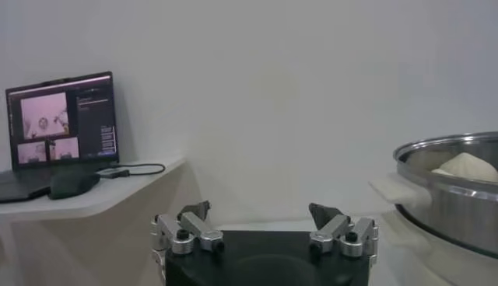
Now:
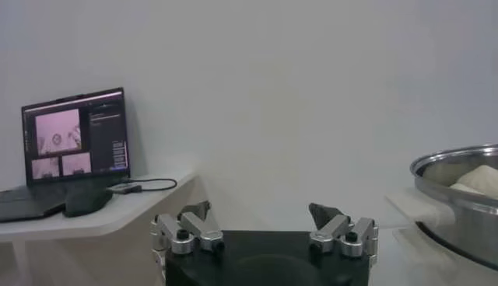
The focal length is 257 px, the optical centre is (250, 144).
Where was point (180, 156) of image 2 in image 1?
[170, 142]
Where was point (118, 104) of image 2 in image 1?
[107, 88]
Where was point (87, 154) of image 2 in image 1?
[75, 139]
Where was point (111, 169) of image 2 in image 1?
[99, 154]
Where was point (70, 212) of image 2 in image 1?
[55, 195]
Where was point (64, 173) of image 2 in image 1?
[51, 158]
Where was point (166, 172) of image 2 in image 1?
[156, 158]
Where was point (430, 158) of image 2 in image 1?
[413, 146]
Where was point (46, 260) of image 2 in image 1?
[34, 245]
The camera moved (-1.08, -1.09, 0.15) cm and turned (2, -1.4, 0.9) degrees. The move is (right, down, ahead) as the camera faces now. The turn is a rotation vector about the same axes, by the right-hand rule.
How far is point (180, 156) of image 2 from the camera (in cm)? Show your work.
Same point in image 1: (170, 142)
Lens distortion: small
With the camera's turn undone = (170, 142) rotated by (-2, 1.4, -0.9) degrees = (177, 152)
Disparity in y = 152 - 156 = -4 px, too small to triangulate
Estimated depth ~ 73.6 cm
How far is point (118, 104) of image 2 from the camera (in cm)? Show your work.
Same point in image 1: (107, 88)
Lens distortion: small
With the camera's turn undone = (107, 88) rotated by (-2, 1.4, -0.9) degrees = (115, 100)
Disparity in y = 100 - 104 = -4 px, too small to triangulate
Estimated depth ~ 72.1 cm
